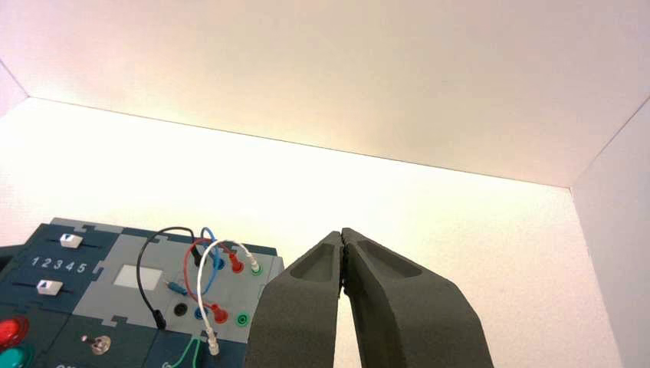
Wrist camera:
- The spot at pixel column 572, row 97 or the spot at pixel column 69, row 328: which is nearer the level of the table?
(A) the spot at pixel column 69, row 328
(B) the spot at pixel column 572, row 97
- (A) the spot at pixel column 69, row 328
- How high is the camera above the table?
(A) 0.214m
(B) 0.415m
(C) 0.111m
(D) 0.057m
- (B) 0.415m
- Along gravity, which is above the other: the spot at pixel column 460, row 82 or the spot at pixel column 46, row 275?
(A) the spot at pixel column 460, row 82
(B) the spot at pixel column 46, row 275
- (A) the spot at pixel column 460, row 82
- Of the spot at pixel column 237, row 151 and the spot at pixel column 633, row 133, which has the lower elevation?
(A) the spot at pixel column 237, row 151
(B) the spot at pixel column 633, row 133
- (A) the spot at pixel column 237, row 151
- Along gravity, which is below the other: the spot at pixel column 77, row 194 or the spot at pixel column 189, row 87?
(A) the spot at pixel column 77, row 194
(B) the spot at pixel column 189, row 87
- (A) the spot at pixel column 77, row 194
